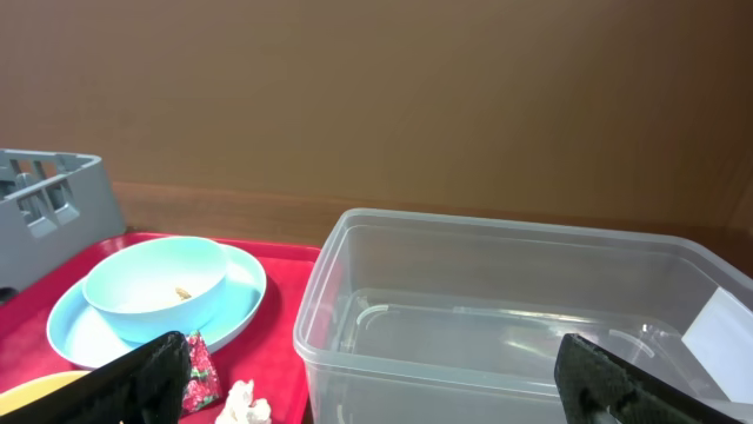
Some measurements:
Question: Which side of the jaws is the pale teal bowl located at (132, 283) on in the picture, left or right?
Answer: left

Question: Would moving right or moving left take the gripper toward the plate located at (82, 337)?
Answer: left

